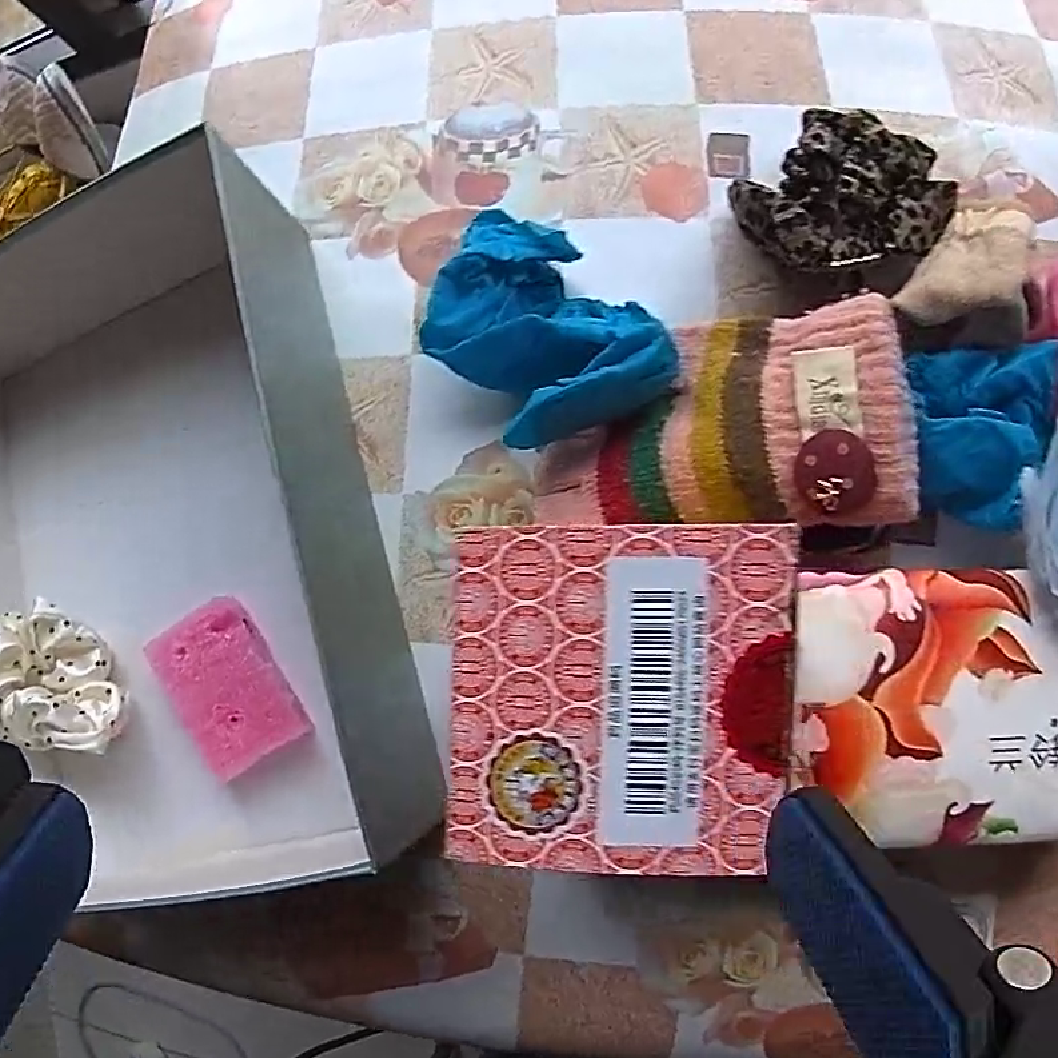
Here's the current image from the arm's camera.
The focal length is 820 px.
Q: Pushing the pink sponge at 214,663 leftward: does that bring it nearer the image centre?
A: no
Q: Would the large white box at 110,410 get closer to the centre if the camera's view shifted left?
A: yes
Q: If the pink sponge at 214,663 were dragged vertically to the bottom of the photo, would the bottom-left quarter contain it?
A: yes
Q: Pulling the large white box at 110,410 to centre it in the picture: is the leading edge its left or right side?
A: right
